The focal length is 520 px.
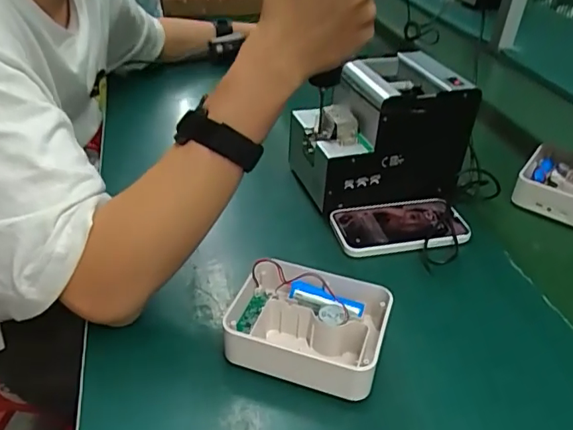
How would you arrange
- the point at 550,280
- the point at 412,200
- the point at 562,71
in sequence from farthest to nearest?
1. the point at 562,71
2. the point at 412,200
3. the point at 550,280

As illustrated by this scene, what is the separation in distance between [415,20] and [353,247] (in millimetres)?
905

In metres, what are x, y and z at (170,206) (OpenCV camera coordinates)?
(-0.094, -0.007, 0.422)

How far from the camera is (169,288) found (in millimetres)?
506

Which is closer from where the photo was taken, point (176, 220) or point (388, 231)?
point (176, 220)

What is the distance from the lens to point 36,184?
0.410 metres

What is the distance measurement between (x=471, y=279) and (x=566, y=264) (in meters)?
0.141

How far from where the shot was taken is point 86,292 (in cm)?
43.0

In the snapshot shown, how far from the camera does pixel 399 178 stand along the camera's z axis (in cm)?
61.2

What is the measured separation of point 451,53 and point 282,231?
2.552ft

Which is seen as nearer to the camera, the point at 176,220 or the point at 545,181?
the point at 176,220

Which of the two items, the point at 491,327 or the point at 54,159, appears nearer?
the point at 54,159

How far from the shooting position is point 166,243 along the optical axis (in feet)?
1.418

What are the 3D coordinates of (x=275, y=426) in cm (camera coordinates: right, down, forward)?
(-0.8, 16.0, 39.5)

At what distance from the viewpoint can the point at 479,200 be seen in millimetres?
674

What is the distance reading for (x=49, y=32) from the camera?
558mm

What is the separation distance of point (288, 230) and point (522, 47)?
2.872ft

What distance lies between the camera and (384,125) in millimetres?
564

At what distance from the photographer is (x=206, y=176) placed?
1.359ft

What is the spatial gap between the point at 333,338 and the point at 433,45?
0.945m

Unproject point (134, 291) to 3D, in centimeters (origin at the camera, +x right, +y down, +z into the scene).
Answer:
(-12.7, 6.4, 43.7)

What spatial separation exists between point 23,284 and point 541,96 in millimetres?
1303

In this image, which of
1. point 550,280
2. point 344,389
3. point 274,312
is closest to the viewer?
point 344,389
